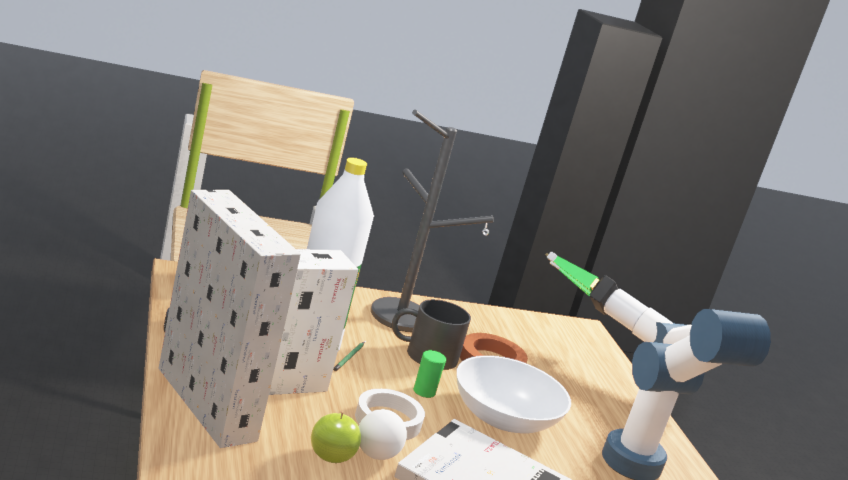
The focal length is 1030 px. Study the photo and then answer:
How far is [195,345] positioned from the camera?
1.371 metres

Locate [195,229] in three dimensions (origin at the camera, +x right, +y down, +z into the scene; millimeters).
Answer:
(-301, -14, 1360)

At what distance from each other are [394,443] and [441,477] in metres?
0.076

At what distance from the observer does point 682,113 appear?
351.0 cm

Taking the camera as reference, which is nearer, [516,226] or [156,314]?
[156,314]

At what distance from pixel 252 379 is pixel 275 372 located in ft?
0.509

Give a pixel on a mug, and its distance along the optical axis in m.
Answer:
(435,330), 1.650 m

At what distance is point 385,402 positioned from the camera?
1.522 meters

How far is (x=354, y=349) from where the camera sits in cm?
164.9

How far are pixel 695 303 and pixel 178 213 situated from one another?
1.992 meters

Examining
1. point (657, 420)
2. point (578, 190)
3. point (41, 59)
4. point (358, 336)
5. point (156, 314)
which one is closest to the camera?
point (657, 420)

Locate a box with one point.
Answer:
[227, 315]

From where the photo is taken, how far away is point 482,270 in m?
4.264

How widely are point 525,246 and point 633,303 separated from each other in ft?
5.971

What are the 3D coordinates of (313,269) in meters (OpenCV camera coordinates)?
(-0.152, 0.040, 1.415)

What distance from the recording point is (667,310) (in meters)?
3.830

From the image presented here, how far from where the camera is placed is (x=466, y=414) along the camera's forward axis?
1565mm

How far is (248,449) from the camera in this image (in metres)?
1.341

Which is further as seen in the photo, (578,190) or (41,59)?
(41,59)
